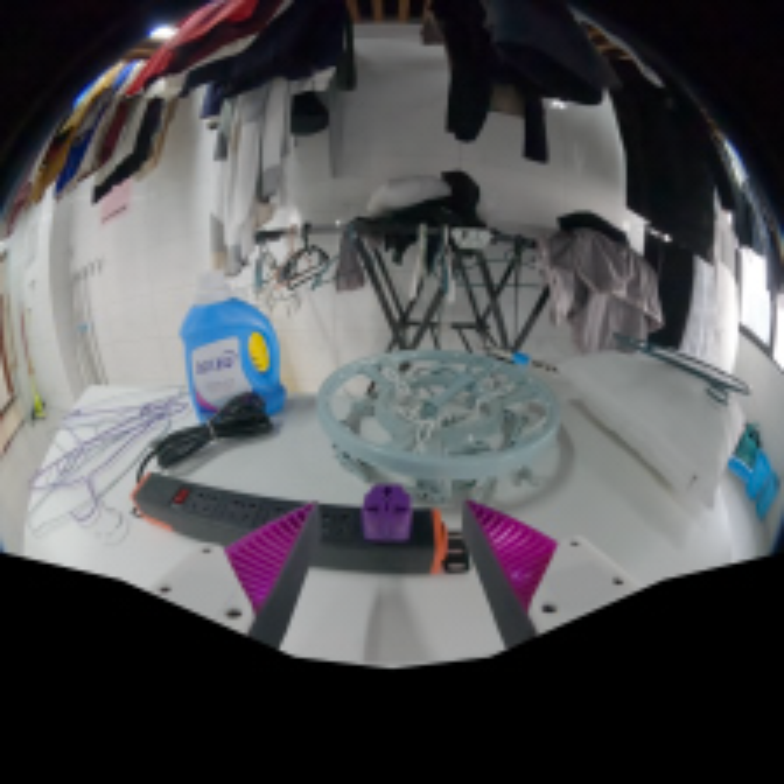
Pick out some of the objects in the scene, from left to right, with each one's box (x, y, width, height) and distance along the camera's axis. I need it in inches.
1. black power strip: [133, 472, 336, 102], 8.8 in
2. blue detergent bottle: [178, 273, 109, 147], 15.2 in
3. black folding drying rack: [256, 220, 294, 134], 59.0 in

